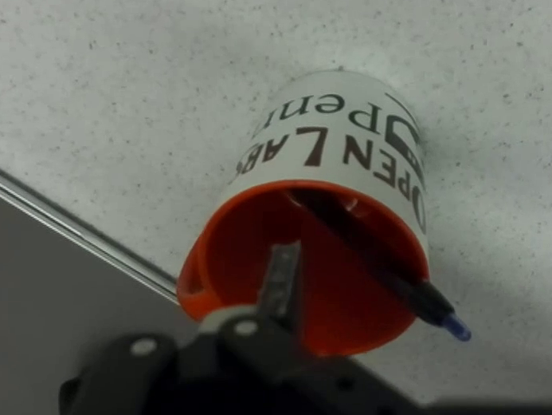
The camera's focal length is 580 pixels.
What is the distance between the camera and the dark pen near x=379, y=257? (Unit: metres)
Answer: Its depth is about 0.221 m.
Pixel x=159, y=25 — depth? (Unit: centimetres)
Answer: That's 27.5 cm.
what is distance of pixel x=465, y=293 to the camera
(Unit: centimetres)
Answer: Roughly 32.9 cm.
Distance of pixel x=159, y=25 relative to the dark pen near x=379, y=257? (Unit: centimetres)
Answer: Somewhere around 14.9 cm.
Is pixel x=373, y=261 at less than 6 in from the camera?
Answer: No.
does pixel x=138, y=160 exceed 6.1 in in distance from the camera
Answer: Yes.
